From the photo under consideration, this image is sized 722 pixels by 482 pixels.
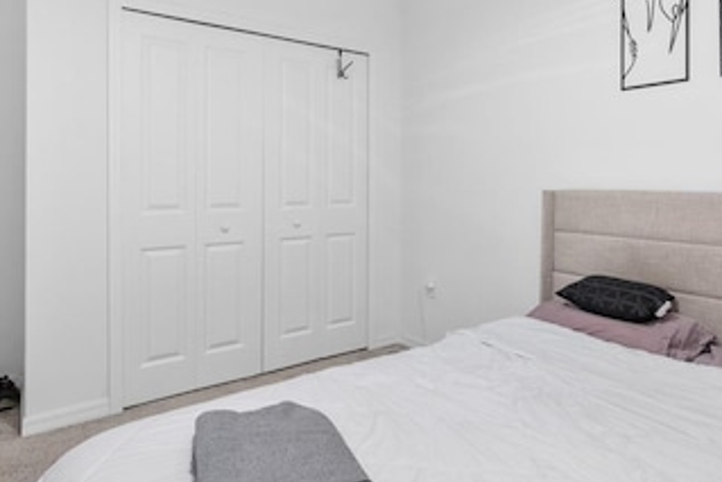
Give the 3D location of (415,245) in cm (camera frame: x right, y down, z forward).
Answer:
(41, 2, 393)

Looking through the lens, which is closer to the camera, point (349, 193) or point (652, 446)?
point (652, 446)

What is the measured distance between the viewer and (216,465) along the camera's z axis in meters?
1.23

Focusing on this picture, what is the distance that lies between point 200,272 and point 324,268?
82 cm

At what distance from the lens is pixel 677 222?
2.23 meters

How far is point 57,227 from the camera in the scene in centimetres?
294

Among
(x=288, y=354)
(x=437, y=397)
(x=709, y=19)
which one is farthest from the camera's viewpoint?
(x=288, y=354)

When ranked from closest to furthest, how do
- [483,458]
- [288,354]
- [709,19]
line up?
[483,458]
[709,19]
[288,354]

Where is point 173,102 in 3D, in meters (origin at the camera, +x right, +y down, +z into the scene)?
(-1.00, -0.77, 3.18)

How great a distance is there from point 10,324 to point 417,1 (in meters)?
3.21

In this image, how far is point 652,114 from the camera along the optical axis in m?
2.38

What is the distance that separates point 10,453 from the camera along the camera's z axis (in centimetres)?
276

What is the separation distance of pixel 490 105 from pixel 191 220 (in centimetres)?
185

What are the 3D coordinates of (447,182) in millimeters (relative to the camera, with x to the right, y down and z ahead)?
(590, -396, 3613)

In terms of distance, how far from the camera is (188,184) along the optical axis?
10.7 feet

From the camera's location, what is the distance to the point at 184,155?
3.24 metres

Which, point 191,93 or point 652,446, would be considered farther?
point 191,93

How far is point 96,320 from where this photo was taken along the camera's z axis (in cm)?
307

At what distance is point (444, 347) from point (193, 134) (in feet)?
6.43

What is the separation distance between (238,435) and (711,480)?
1.03 m

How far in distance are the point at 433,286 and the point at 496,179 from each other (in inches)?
35.7

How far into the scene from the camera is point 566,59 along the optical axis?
2.76m

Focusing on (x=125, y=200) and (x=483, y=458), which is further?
(x=125, y=200)
